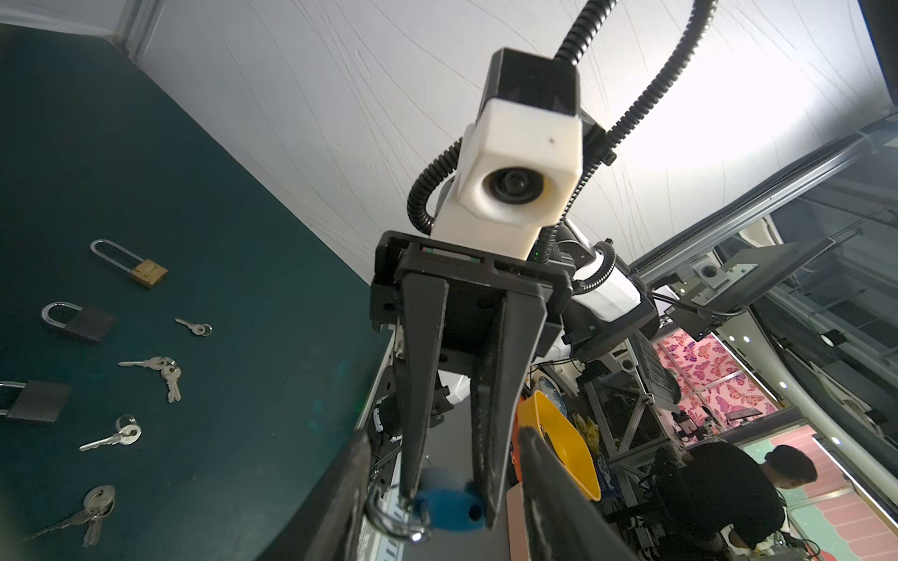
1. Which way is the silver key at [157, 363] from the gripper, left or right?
left
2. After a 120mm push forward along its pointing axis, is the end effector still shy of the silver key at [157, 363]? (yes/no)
Yes
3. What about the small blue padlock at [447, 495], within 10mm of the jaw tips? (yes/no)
No
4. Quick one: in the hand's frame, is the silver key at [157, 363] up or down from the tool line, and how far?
Down by 159mm
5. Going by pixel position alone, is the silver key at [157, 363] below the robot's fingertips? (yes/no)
No
